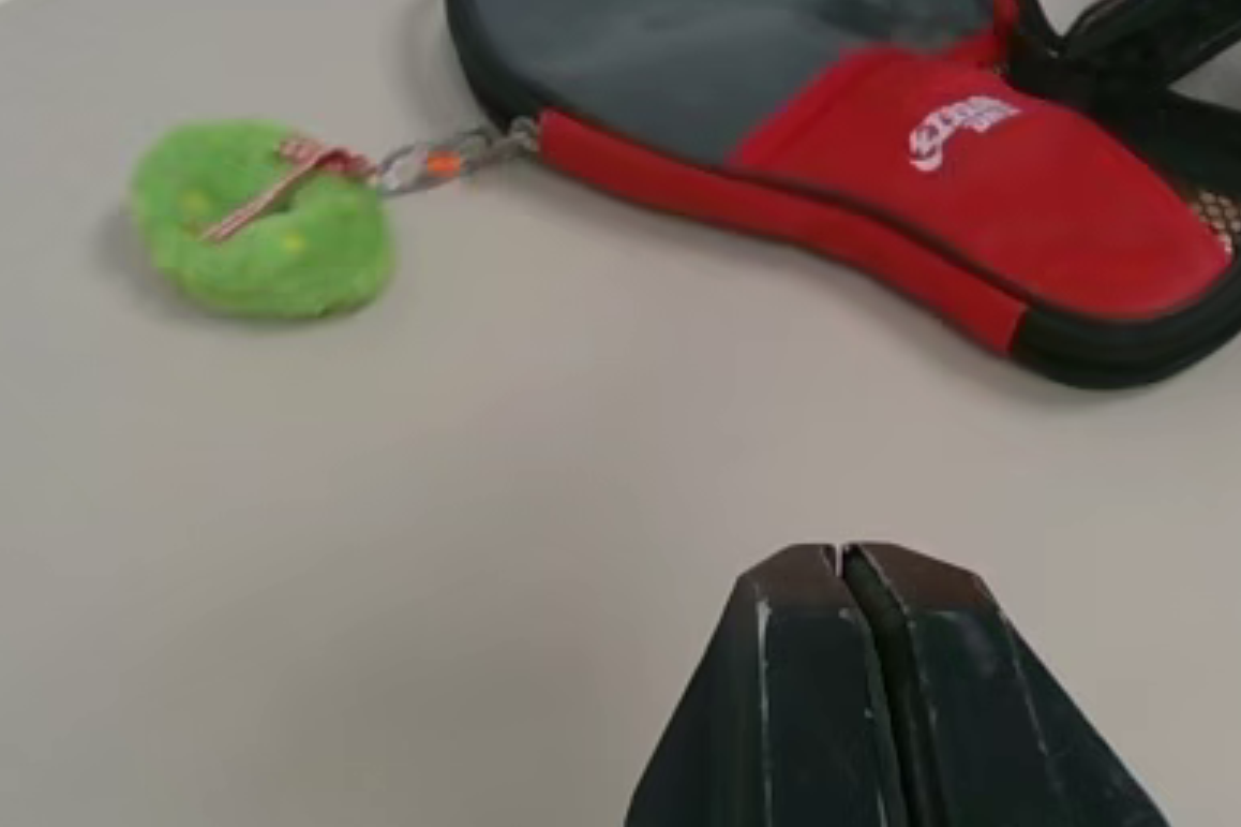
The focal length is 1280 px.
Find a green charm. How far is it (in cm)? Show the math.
Position in the image: (310, 255)
Opposite edges: (133, 218), (384, 218)
Apparent size = 384 - 133 = 251 px
Actual size ≈ 6.2 cm
Distance from the camera = focal length × actual size / apparent size = 1280 × 6.2 / 251 = 31.6 cm
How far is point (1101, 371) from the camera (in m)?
0.293
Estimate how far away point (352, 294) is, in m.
0.312
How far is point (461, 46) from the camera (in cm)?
36.6
